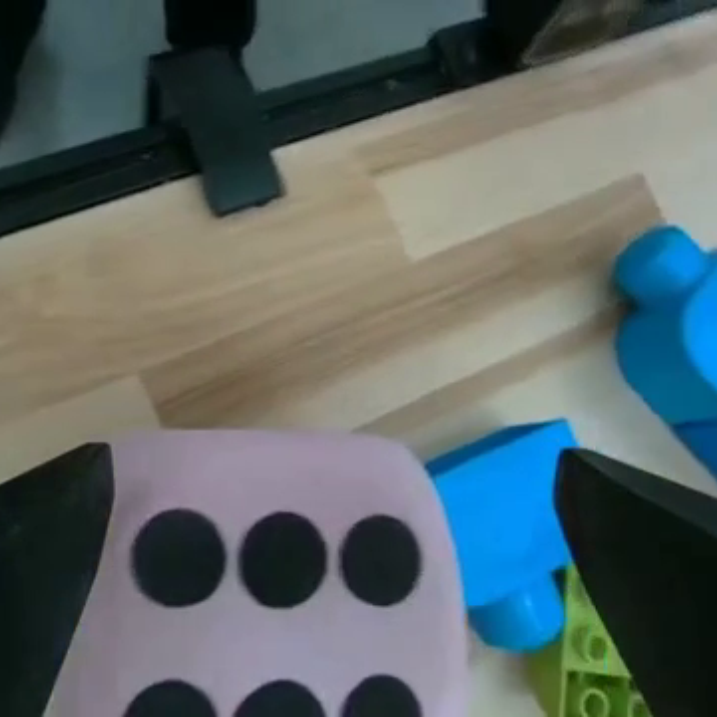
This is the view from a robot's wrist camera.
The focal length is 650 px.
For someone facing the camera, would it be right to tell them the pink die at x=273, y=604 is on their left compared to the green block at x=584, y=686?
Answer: no
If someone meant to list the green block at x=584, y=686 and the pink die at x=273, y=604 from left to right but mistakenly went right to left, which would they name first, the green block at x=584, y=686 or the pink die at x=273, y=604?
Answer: the green block
